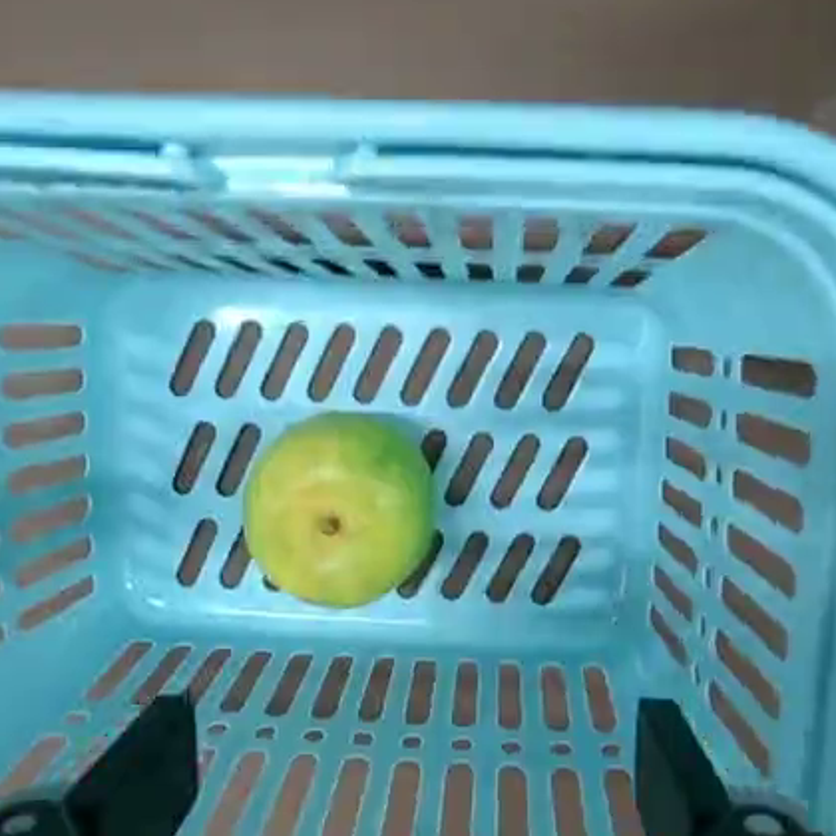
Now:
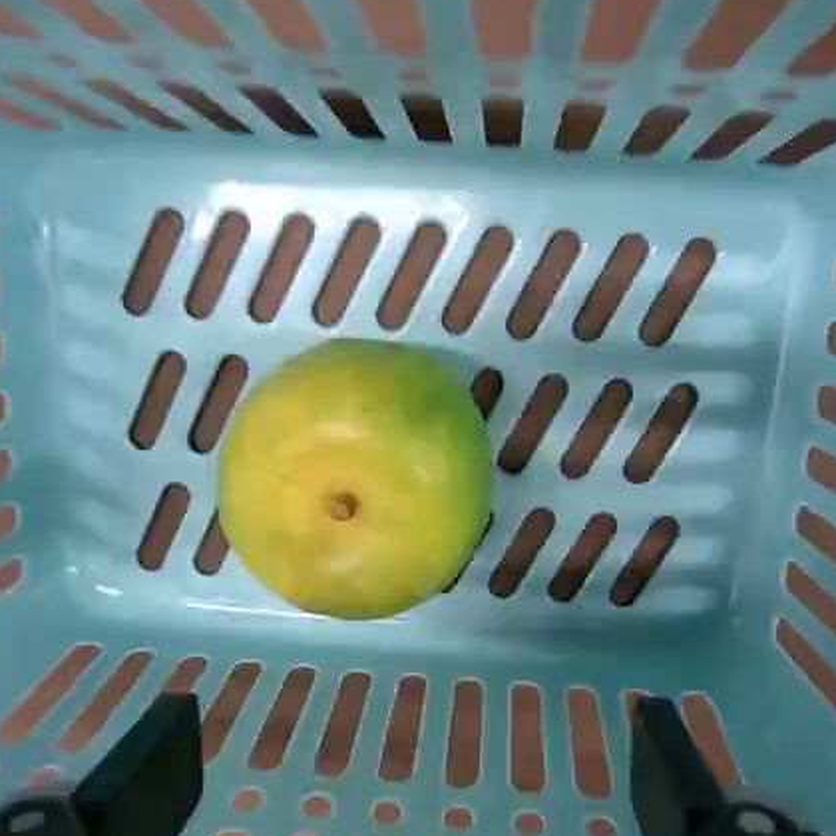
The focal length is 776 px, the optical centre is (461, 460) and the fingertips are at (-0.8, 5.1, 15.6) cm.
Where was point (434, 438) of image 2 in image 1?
[391, 476]
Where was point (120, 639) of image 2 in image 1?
[165, 637]
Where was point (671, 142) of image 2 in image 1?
[545, 276]
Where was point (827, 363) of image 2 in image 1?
[668, 420]
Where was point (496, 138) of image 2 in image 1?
[429, 273]
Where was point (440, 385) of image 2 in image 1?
[396, 441]
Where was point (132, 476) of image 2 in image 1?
[174, 515]
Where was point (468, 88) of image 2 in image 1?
[401, 250]
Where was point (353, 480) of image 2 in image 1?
[336, 507]
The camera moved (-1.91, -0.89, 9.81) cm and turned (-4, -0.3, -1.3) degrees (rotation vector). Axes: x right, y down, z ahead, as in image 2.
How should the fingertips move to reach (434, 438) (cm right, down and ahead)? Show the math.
In image 1: (391, 476)
Lens distortion: small
With the camera's turn undone = (391, 476) rotated by (4, 0.3, 1.3) degrees = (395, 420)
Disparity in x = 395 − 434 = -39 px
Pixels from centre = 395 − 461 = -66 px
Depth = (focal length × move right − pixels from centre × move ahead) / disparity = (776 × (-1.91) − (-66) × 9.81) / (-39) = (-1482.16 − (-647.46)) / (-39) = -834.7 / (-39) = 21.4 cm
Right of the camera = (x − centre x) × depth / focal length = (434 − 461) × 21.4 / 776 = -0.7 cm
Down from the camera = (y − centre y) × depth / focal length = (438 − 460) × 21.4 / 776 = -0.6 cm
From the fingertips = (right, down, depth) − fingertips = (-0.7, -0.6, 21.4) − (-0.8, 5.1, 15.6) = (0.1, -5.7, 5.8) cm
Would the fingertips close on that exact spot? no
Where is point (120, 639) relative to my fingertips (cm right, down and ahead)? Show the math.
In image 1: (165, 637)
Lens distortion: small
With the camera's turn undone = (165, 637) rotated by (4, 0.3, 1.3) degrees = (170, 574)
Disparity in y = 574 − 639 = -65 px
Pixels from centre = 574 − 460 = 114 px
Depth = (focal length × move down − pixels from centre × move ahead) / disparity = (776 × (-0.89) − 114 × 9.81) / (-65) = (-690.64 − 1118.34) / (-65) = -1808.98 / (-65) = 27.8 cm
Right of the camera = (x − centre x) × depth / focal length = (120 − 461) × 27.8 / 776 = -12.2 cm
Down from the camera = (y − centre y) × depth / focal length = (639 − 460) × 27.8 / 776 = 6.4 cm
From the fingertips = (right, down, depth) − fingertips = (-12.2, 6.4, 27.8) − (-0.8, 5.1, 15.6) = (-11.4, 1.3, 12.2) cm
Would the fingertips close on that exact spot? no
